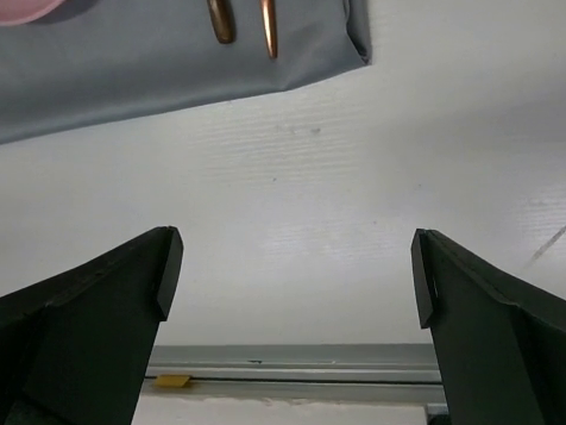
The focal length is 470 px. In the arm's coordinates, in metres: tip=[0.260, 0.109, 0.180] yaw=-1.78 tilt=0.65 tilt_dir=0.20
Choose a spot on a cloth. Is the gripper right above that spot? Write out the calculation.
Cloth: pixel (129, 49)
Spot straight below the gripper: (381, 140)
Gap right in the image ≈ -0.179 m
Gap up in the image ≈ 0.057 m
Image right, in the arm's axes = (cos(yaw), sin(yaw)) = (cos(-1.78), sin(-1.78)) = (-0.208, -0.978)
Image up, in the arm's axes = (-sin(yaw), cos(yaw)) = (0.978, -0.208)
Move = gap right · image right + gap up · image up = -0.179 · (-0.208, -0.978) + 0.057 · (0.978, -0.208) = (0.093, 0.163) m
Target = tip + move = (0.260, 0.109) + (0.093, 0.163) = (0.353, 0.272) m
Length of the move = √(0.093² + 0.163²) = 0.188 m
Lined up (within 0.02 m)? 0.188 ≥ 0.02, so no
